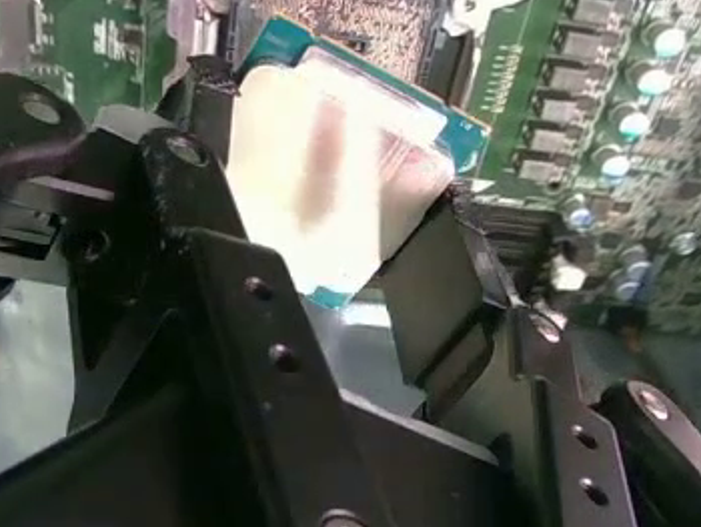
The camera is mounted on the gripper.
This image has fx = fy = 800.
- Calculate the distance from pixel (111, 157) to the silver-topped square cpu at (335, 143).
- 44mm.
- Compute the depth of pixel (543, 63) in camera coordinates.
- 234mm.
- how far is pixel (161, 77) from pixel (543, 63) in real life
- 112mm.
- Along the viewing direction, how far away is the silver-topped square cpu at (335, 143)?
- 139mm.
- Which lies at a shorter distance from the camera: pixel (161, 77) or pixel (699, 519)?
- Pixel (699, 519).
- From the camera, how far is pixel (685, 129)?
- 250mm.
